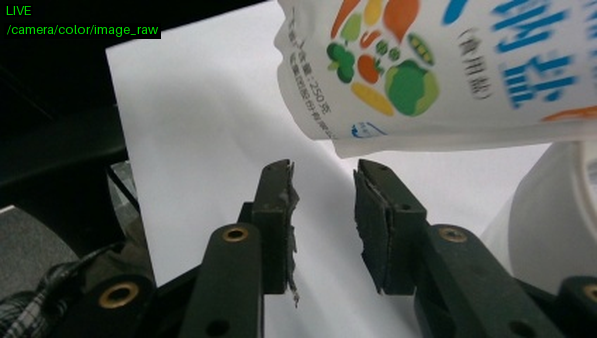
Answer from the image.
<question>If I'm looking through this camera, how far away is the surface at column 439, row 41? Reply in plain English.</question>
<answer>91 millimeters.</answer>
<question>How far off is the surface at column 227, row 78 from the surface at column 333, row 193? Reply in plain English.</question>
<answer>About 172 millimeters apart.</answer>
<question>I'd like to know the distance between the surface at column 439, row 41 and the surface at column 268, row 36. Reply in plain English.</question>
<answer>I get 288 millimeters.</answer>
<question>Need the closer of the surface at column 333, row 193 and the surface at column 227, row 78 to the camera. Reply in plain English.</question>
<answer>It's the surface at column 333, row 193.</answer>
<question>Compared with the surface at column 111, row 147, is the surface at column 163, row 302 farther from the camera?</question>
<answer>No.</answer>
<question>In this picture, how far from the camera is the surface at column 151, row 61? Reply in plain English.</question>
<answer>Maybe 336 millimeters.</answer>
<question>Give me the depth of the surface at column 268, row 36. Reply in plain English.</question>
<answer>It's about 345 millimeters away.</answer>
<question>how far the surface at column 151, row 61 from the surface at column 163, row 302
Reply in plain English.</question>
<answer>Somewhere around 338 millimeters.</answer>
